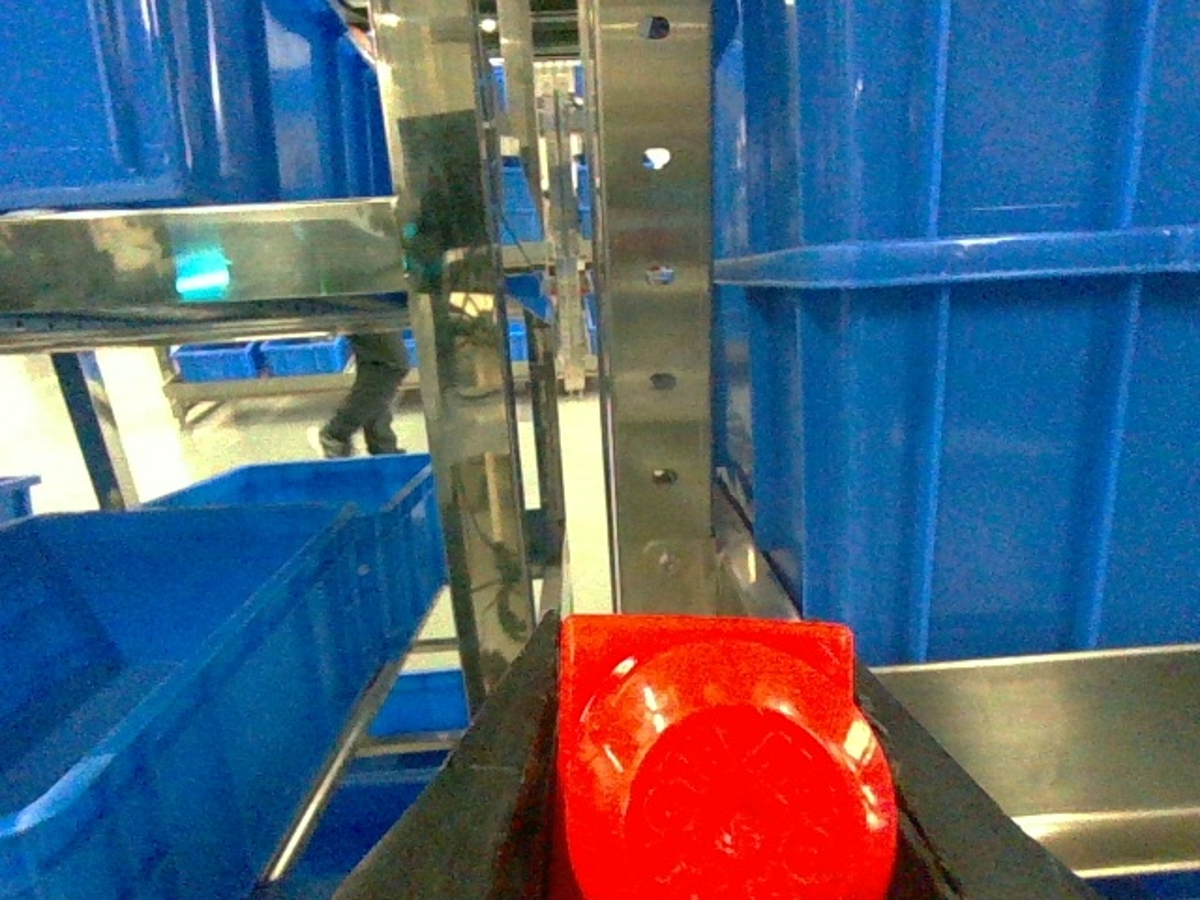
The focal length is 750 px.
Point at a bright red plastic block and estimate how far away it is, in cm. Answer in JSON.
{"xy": [722, 767], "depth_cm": 6.5}
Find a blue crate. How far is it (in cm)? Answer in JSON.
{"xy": [152, 750], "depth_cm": 37.5}
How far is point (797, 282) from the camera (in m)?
0.279
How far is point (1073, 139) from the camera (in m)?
0.251
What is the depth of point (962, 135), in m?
0.251
